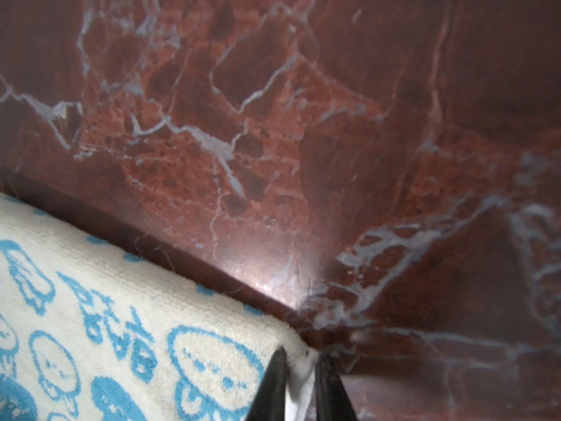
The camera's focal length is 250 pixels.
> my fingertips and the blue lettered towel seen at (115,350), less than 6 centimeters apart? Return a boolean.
false
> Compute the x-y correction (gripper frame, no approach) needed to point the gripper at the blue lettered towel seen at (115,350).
left by 9.4 centimeters, down by 2.8 centimeters
